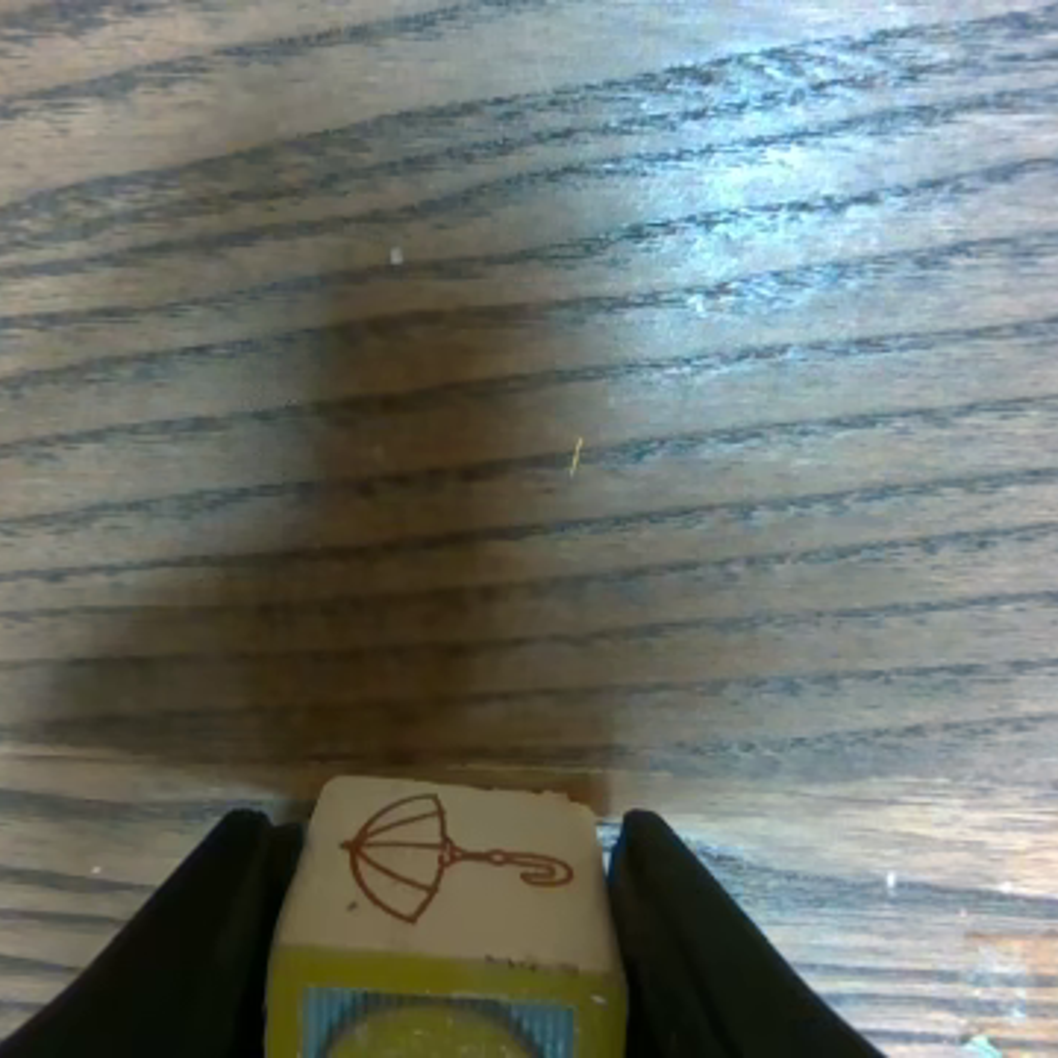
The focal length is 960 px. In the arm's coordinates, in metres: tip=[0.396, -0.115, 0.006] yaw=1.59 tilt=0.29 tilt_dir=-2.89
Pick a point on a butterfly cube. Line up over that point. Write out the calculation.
Butterfly cube: pixel (445, 953)
Going straight down, the gripper lands at: (408, 869)
Error right in the image ≈ 0.004 m
Error up in the image ≈ 0.004 m
Image right, in the arm's axes = (cos(yaw), sin(yaw)) = (cos(1.59), sin(1.59)) = (-0.019, 1.000)
Image up, in the arm's axes = (-sin(yaw), cos(yaw)) = (-1.000, -0.019)
Move = error right × image right + error up × image up = 0.004 × (-0.019, 1.000) + 0.004 × (-1.000, -0.019) = (-0.004, 0.004) m
New position = tip + move = (0.396, -0.115) + (-0.004, 0.004) = (0.392, -0.111) m
Distance to move = √((-0.004)² + 0.004²) = 0.006 m
Already lined up (within 0.02 m)? 0.006 < 0.02, so yes
